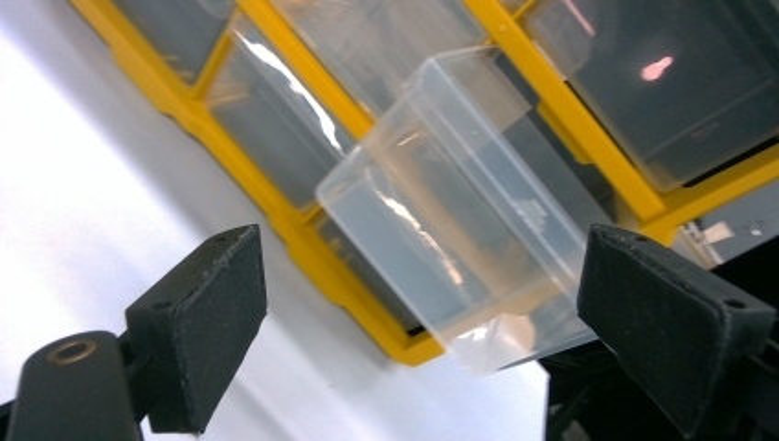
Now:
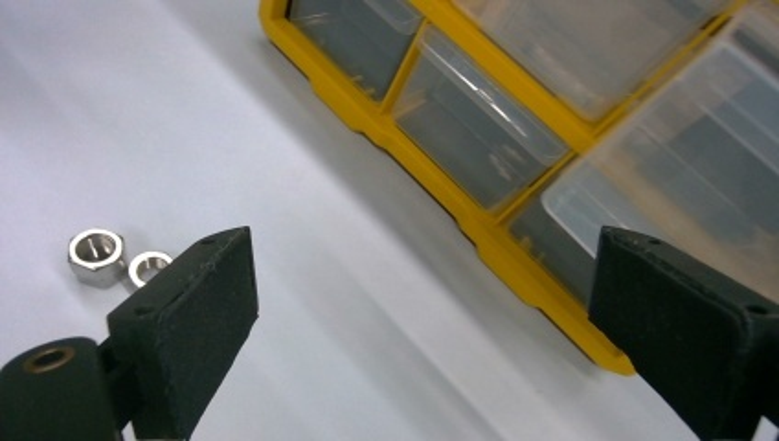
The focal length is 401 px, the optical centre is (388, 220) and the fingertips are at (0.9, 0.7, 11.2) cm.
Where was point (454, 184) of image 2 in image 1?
[268, 181]
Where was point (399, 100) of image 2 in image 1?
[213, 87]
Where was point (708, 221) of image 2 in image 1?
[471, 226]
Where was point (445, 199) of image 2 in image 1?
[257, 194]
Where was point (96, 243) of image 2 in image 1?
out of view
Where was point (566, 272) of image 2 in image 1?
[369, 273]
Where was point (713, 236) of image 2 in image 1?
[476, 239]
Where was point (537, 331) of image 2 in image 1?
[339, 329]
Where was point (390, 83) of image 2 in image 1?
[202, 68]
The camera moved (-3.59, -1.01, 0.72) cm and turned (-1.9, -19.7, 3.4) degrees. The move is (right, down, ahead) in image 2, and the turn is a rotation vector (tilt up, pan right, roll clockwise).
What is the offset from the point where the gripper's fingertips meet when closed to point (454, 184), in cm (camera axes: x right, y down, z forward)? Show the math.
In image 1: (268, 181)
Lens distortion: small
With the camera's turn undone = (268, 181) rotated by (1.9, 19.7, -3.4) degrees = (407, 172)
Disparity in x = 407 - 454 = -47 px
Pixels from centre = 407 - 388 = 19 px
Depth = (focal length * move right - pixels from centre * move ahead) / disparity = (401 * (-3.59) - 19 * 0.72) / (-47) = (-1439.59 - 13.68) / (-47) = -1453.27 / (-47) = 30.9 cm
Right of the camera = (x - centre x) * depth / focal length = (454 - 388) * 30.9 / 401 = 5.1 cm
Down from the camera = (y - centre y) * depth / focal length = (184 - 220) * 30.9 / 401 = -2.8 cm
Offset = (right, down, depth) - fingertips = (5.1, -2.8, 30.9) - (0.9, 0.7, 11.2) = (4.2, -3.5, 19.7) cm
Would closing now pinch that exact spot? no
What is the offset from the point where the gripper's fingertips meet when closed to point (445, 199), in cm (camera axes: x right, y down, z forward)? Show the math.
In image 1: (257, 194)
Lens distortion: small
With the camera's turn undone = (257, 194) rotated by (1.9, 19.7, -3.4) degrees = (397, 186)
Disparity in x = 397 - 445 = -48 px
Pixels from centre = 397 - 388 = 9 px
Depth = (focal length * move right - pixels from centre * move ahead) / disparity = (401 * (-3.59) - 9 * 0.72) / (-48) = (-1439.59 - 6.48) / (-48) = -1446.07 / (-48) = 30.1 cm
Right of the camera = (x - centre x) * depth / focal length = (445 - 388) * 30.1 / 401 = 4.3 cm
Down from the camera = (y - centre y) * depth / focal length = (199 - 220) * 30.1 / 401 = -1.6 cm
Offset = (right, down, depth) - fingertips = (4.3, -1.6, 30.1) - (0.9, 0.7, 11.2) = (3.4, -2.3, 18.9) cm
Would closing now pinch that exact spot? no
